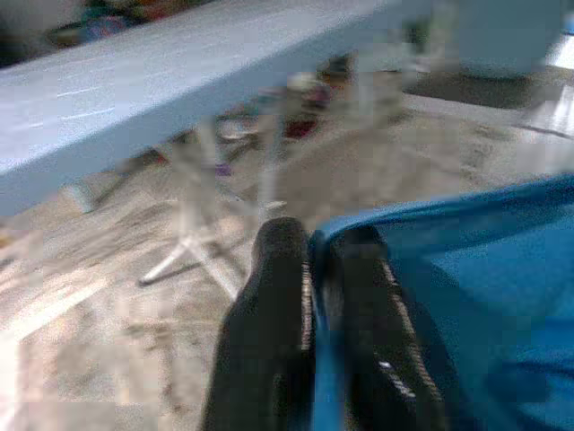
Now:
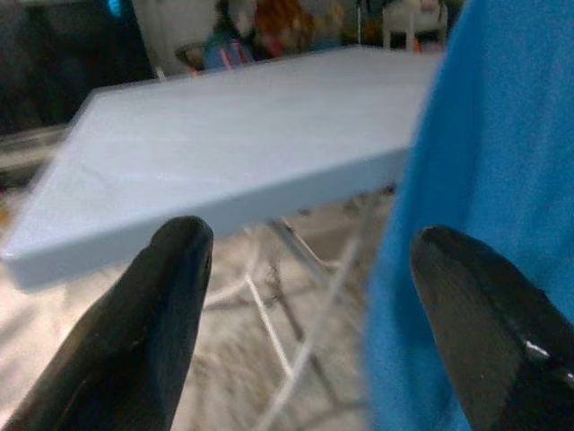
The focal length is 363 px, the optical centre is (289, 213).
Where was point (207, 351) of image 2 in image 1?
[165, 317]
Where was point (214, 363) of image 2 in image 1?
[174, 325]
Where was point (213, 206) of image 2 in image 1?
[116, 125]
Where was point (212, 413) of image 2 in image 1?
[182, 366]
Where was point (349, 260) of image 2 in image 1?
[268, 184]
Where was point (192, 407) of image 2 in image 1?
[162, 367]
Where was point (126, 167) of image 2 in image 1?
[22, 123]
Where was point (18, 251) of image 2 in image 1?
out of view
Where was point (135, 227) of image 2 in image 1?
[47, 157]
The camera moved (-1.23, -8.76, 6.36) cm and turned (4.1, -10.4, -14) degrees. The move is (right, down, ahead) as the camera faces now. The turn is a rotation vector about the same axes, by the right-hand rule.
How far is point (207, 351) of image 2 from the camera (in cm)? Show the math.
Match in image 1: (165, 317)
Lens distortion: small
Corrected for the turn = (165, 317) rotated by (-4.1, 10.4, 14) degrees = (209, 315)
Disparity in y = 315 − 351 = -36 px
Pixels from centre = 315 − 213 = 102 px
Depth = (focal length × move down − pixels from centre × move ahead) ÷ disparity = (363 × (-8.76) − 102 × 6.36) ÷ (-36) = (-3179.88 − 648.72) ÷ (-36) = -3828.6 ÷ (-36) = 106.3 cm
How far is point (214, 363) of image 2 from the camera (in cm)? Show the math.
Match in image 1: (174, 325)
Lens distortion: small
Corrected for the turn = (174, 325) rotated by (-4.1, 10.4, 14) degrees = (215, 325)
Disparity in y = 325 − 363 = -38 px
Pixels from centre = 325 − 213 = 112 px
Depth = (focal length × move down − pixels from centre × move ahead) ÷ disparity = (363 × (-8.76) − 112 × 6.36) ÷ (-38) = (-3179.88 − 712.32) ÷ (-38) = -3892.2 ÷ (-38) = 102.4 cm
